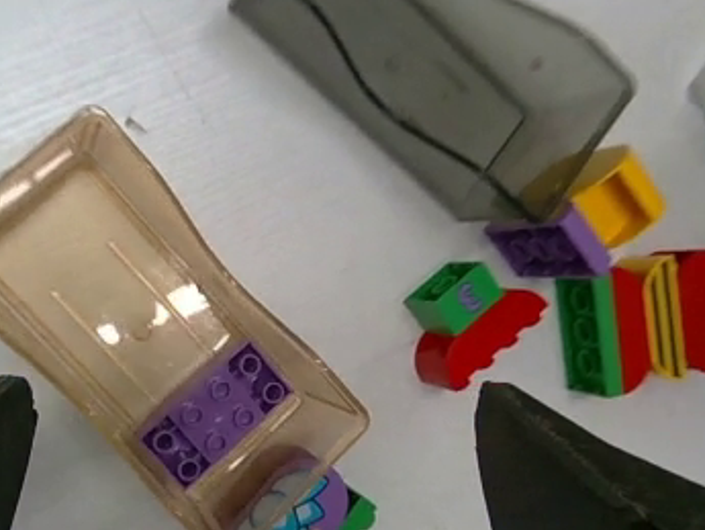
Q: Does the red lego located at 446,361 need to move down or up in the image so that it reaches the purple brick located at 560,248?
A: Up.
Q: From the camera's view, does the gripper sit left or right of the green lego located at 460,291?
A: Left.
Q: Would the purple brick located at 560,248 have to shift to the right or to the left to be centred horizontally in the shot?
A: Left.
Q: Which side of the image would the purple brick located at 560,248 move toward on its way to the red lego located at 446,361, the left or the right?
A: Left.
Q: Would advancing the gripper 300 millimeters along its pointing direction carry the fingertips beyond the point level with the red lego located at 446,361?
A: Yes.
